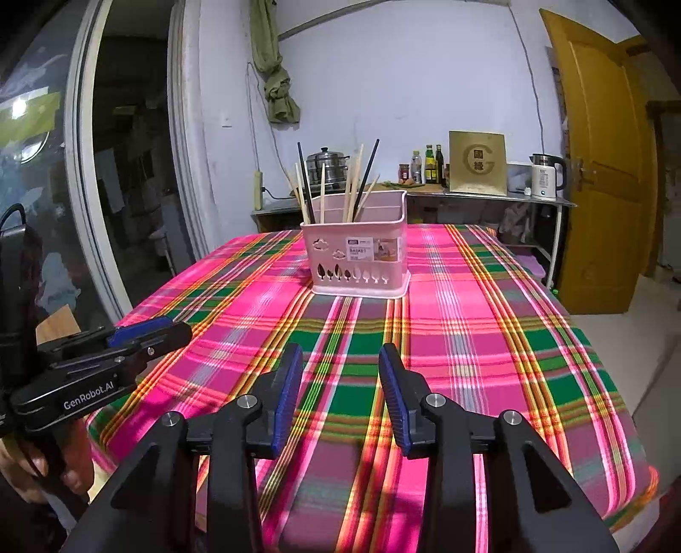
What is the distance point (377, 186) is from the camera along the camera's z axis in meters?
1.41

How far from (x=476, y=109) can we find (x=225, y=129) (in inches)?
59.66

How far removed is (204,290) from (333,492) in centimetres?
44.9

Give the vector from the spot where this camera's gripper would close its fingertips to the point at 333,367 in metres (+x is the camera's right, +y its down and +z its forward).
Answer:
(-0.006, 0.048, 0.131)

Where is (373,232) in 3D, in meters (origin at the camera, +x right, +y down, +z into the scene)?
(0.045, -0.069, 0.335)

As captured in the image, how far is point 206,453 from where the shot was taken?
6.2 centimetres

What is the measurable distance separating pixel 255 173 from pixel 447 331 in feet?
4.91

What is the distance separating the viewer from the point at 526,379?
0.636ft

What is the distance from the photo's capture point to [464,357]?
24.1 centimetres

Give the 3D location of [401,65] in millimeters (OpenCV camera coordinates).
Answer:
(409, -1433, 1217)

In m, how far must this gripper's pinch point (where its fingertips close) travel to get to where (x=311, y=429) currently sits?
0.11

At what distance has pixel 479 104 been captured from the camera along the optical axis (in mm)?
1186

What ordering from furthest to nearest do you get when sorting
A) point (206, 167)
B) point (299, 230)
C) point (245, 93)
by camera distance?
point (245, 93) > point (206, 167) > point (299, 230)

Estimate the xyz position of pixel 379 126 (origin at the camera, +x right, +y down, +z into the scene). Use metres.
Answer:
(0.265, -1.037, 1.472)

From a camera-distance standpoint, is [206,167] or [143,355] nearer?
[143,355]

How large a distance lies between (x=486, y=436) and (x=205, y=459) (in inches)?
8.11

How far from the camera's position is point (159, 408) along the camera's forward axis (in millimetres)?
212

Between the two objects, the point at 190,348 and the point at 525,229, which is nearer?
the point at 190,348

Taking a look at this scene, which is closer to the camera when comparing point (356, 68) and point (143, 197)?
point (356, 68)

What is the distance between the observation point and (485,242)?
0.53 meters

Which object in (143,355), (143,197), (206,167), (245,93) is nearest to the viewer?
(143,355)

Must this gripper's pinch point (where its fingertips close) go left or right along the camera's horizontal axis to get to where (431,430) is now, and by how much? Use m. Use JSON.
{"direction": "right", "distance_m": 0.027}

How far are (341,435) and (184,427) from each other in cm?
15.3

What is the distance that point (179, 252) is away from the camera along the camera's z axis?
5.911ft

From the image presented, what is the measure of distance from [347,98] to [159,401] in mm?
1862

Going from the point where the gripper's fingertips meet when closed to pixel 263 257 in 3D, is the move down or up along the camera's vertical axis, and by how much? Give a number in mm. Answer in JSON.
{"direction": "up", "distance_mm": 104}

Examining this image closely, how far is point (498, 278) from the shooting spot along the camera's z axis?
0.37 metres
